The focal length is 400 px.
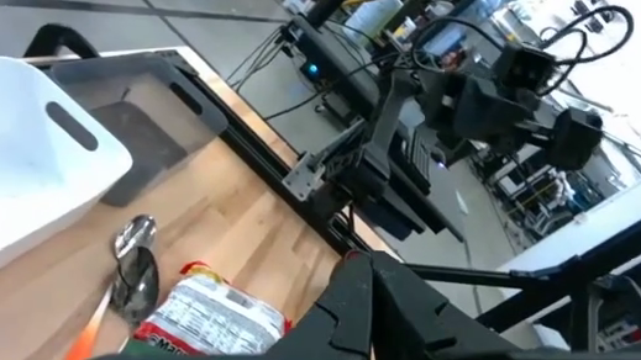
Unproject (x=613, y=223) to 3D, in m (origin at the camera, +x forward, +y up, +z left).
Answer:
(3.781, -0.426, -2.853)

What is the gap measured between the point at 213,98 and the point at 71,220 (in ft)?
1.328

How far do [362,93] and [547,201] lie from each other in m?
4.205

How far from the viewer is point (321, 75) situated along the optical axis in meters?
1.083

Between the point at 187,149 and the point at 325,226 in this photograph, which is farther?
the point at 325,226

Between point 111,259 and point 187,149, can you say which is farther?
point 187,149

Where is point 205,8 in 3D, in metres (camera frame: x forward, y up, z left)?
(3.348, 1.407, 0.938)

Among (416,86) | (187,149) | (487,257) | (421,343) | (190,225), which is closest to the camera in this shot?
(421,343)

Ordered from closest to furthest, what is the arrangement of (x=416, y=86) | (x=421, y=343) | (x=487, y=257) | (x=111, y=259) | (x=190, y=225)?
(x=421, y=343) → (x=111, y=259) → (x=190, y=225) → (x=416, y=86) → (x=487, y=257)

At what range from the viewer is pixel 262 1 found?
15.318ft

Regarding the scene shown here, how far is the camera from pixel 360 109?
3.473ft

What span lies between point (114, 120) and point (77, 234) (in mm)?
191

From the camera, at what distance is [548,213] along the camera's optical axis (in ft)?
14.514

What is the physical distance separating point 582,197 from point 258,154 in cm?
478.2

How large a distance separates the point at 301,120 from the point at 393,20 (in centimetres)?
187.0

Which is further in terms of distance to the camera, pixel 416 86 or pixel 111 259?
pixel 416 86

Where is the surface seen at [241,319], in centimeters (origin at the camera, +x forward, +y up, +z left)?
(37.8, -13.4, 7.6)

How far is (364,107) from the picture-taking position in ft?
3.451

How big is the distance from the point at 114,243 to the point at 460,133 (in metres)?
0.366

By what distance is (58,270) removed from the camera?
0.343 m

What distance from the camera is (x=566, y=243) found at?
398.0 cm

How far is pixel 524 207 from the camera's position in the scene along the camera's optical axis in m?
4.545

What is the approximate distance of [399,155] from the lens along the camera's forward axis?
1.164m
